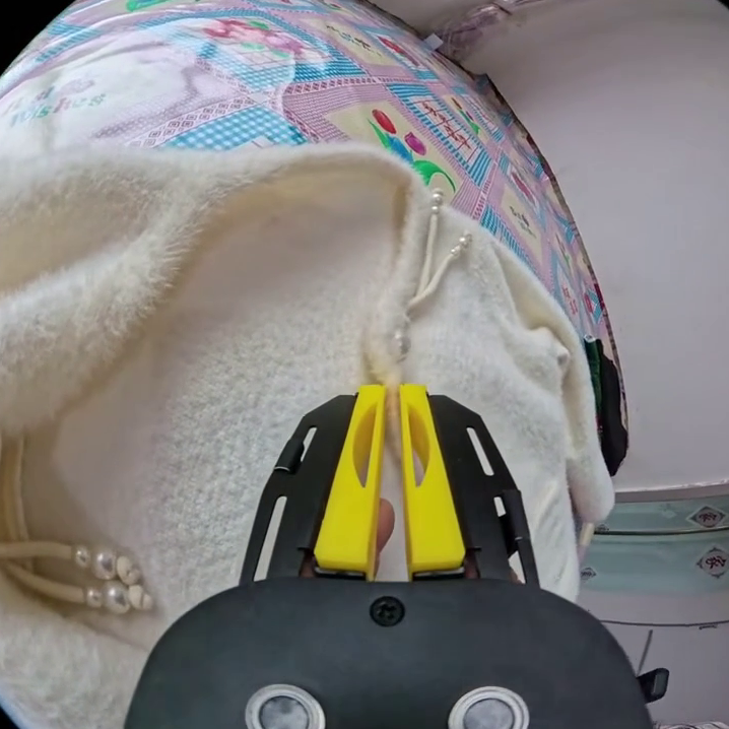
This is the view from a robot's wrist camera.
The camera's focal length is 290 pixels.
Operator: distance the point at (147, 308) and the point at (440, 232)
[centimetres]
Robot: 23.1 cm
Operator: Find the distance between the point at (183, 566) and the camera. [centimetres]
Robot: 9.4 cm
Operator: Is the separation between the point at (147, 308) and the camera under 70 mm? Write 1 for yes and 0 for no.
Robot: 0
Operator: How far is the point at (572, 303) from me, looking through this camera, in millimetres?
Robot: 632 mm
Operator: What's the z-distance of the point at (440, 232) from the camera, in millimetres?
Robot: 241 mm
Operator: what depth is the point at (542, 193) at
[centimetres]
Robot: 82.2 cm
